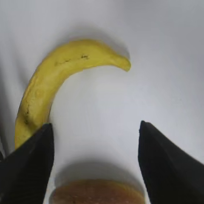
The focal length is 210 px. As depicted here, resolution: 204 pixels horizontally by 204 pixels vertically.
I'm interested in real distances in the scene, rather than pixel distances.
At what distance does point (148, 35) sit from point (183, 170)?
19.1 centimetres

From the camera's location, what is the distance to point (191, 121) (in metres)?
0.242

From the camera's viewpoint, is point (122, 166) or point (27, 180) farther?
point (122, 166)

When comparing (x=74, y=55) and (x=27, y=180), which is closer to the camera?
(x=27, y=180)

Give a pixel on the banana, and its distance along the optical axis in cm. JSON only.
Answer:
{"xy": [56, 82], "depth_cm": 22.7}

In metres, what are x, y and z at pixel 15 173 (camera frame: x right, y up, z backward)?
(-0.030, -0.025, -0.073)

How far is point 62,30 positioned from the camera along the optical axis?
0.253m

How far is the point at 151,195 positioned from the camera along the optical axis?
0.335ft

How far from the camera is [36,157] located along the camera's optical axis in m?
0.090

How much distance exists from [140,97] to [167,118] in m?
0.039

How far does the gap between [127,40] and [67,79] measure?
0.087 m

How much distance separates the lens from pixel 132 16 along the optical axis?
0.236 metres

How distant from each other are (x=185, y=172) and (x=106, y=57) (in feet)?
0.535

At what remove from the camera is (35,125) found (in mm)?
241

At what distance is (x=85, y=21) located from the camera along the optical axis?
0.808ft

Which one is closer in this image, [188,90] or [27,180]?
[27,180]

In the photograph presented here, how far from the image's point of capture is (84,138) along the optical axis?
271 mm

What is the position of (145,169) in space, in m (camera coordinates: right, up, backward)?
(0.022, -0.034, -0.109)
